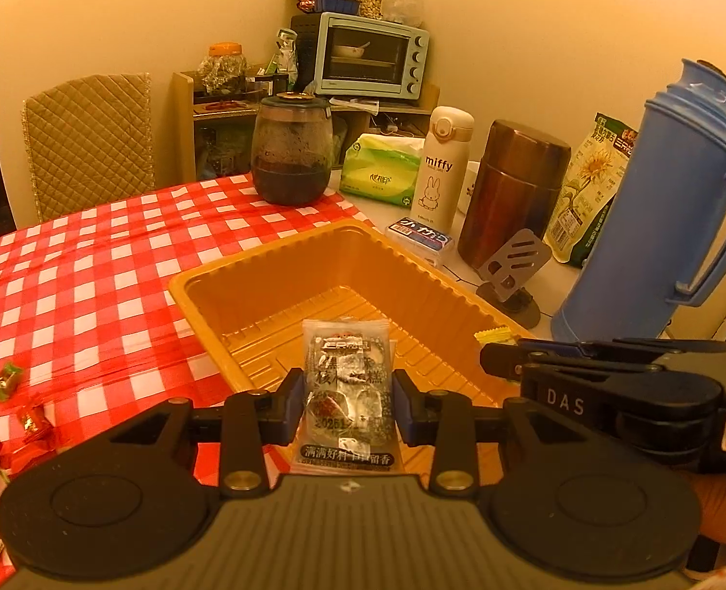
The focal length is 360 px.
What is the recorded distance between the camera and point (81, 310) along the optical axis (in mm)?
304

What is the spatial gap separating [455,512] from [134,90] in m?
1.196

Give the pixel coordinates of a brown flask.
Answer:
(513, 192)

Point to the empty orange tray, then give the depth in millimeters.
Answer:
[242, 266], 305 millimeters

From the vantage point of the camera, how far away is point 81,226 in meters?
0.426

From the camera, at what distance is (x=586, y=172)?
512 millimetres

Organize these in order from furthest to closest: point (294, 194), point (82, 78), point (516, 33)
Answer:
1. point (516, 33)
2. point (82, 78)
3. point (294, 194)

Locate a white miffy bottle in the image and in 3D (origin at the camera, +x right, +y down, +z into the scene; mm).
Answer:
(440, 163), at (107, -178, 464)

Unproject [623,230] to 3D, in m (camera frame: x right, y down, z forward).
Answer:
(0.256, -0.062, 0.282)

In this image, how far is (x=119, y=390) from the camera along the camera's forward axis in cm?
24.6

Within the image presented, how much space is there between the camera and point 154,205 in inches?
19.44

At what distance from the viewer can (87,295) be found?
321 millimetres

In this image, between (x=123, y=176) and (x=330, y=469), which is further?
(x=123, y=176)

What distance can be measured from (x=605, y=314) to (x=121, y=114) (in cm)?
121.8

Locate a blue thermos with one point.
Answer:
[669,210]

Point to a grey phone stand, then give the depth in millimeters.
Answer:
(511, 273), 377 millimeters

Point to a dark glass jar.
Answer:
(292,149)

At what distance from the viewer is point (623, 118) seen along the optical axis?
2.207 feet

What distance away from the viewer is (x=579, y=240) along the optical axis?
495 mm

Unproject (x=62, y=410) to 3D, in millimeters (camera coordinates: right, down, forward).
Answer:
(-251, 99, 214)

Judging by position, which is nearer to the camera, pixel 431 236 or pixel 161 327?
pixel 161 327

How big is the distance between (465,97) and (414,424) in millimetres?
1295

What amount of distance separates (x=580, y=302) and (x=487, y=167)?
0.643 feet
